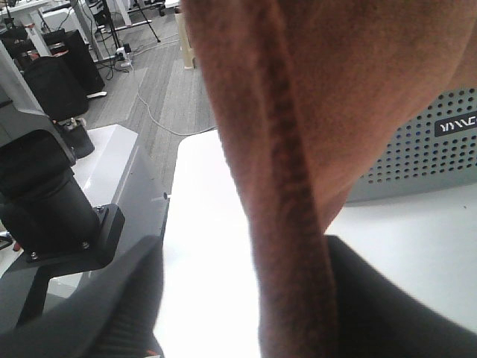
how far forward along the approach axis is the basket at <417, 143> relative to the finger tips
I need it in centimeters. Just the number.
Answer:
30.0
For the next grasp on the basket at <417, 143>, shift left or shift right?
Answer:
right
